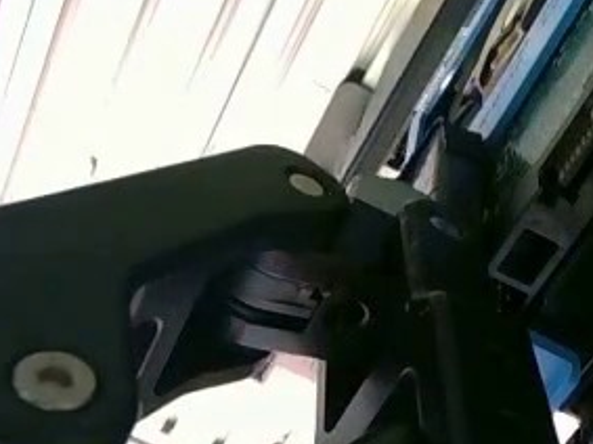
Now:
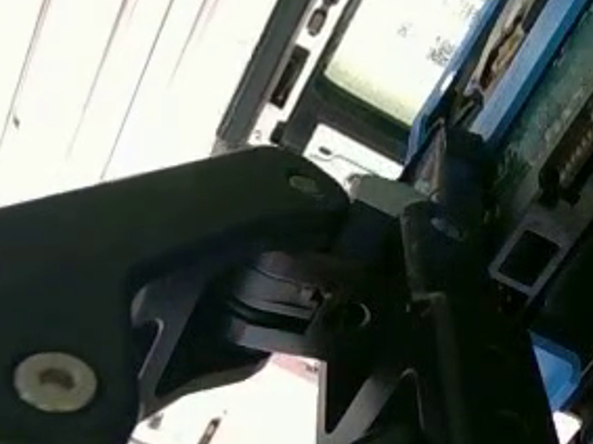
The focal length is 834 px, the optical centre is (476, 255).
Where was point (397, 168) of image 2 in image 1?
hidden
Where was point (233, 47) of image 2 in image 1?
[312, 88]
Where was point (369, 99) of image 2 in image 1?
hidden
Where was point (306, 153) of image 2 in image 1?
hidden
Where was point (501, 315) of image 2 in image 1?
on the gripper
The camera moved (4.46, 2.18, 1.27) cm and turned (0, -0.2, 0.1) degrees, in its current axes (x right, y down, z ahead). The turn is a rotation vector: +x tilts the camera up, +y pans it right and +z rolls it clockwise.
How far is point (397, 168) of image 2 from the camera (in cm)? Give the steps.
Match in image 1: hidden, so can't triangulate
Depth ≈ 32.5 cm
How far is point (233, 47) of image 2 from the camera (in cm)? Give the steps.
Match in image 1: (312, 88)
Lens distortion: small
Corrected for the turn = (312, 88) rotated by (0, 0.2, -0.1) degrees = (315, 88)
Shift in x = 315 − 233 = 82 px
Pixels from centre = 315 − 476 = -161 px
Depth = (focal length × move right − pixels from centre × move ahead) ÷ shift = (834 × 4.46 − (-161) × 1.27) ÷ 82 = (3719.64 − (-204.47)) ÷ 82 = 3924.11 ÷ 82 = 47.9 cm
